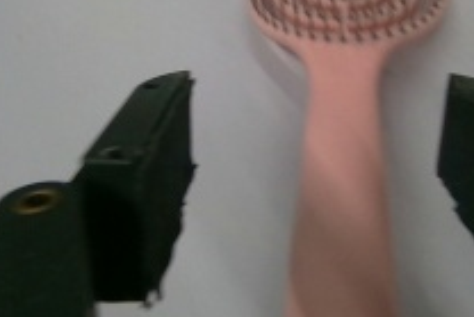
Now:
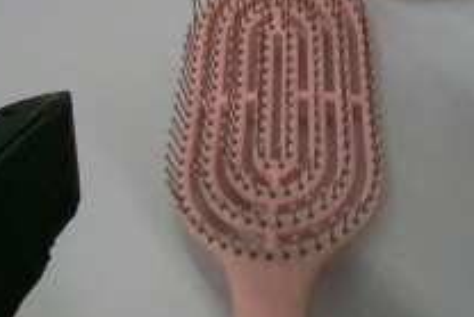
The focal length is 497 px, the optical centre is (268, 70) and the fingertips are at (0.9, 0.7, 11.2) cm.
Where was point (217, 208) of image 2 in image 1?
[291, 9]
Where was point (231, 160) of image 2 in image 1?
out of view
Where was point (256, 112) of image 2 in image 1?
out of view
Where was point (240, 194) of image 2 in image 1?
out of view
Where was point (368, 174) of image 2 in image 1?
out of view
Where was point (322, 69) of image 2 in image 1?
out of view
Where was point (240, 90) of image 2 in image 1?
out of view
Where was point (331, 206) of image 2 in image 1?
[400, 8]
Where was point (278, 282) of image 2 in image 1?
[351, 58]
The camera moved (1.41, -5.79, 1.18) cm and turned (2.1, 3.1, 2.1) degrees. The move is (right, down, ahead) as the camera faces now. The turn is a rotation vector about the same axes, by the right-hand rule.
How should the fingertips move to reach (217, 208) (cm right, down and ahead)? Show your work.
Same point in image 1: (291, 9)
Lens distortion: small
With the camera's turn undone = (291, 9) rotated by (-2.1, -3.1, -2.1) degrees = (262, 27)
Disparity in y = 27 - 208 = -181 px
Pixels from centre = 27 - 70 = -43 px
Depth = (focal length × move down - pixels from centre × move ahead) / disparity = (497 × (-5.79) - (-43) × 1.18) / (-181) = (-2877.63 - (-50.74)) / (-181) = -2826.89 / (-181) = 15.6 cm
Right of the camera = (x - centre x) × depth / focal length = (217 - 268) × 15.6 / 497 = -1.6 cm
Down from the camera = (y - centre y) × depth / focal length = (208 - 70) × 15.6 / 497 = 4.3 cm
Offset = (right, down, depth) - fingertips = (-1.6, 4.3, 15.6) - (0.9, 0.7, 11.2) = (-2.5, 3.6, 4.4) cm
Would closing now pinch that exact spot? no
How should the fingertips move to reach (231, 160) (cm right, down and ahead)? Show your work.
Same point in image 1: out of view, so can't triangulate
Depth by eye ≈ 16.5 cm
Right of the camera = (x - centre x) × depth / focal length = (231 - 268) × 16.5 / 497 = -1.2 cm
Down from the camera = (y - centre y) × depth / focal length = (160 - 70) × 16.5 / 497 = 3.0 cm
Offset = (right, down, depth) - fingertips = (-1.2, 3.0, 16.5) - (0.9, 0.7, 11.2) = (-2.1, 2.3, 5.3) cm
Would closing now pinch that exact spot? no
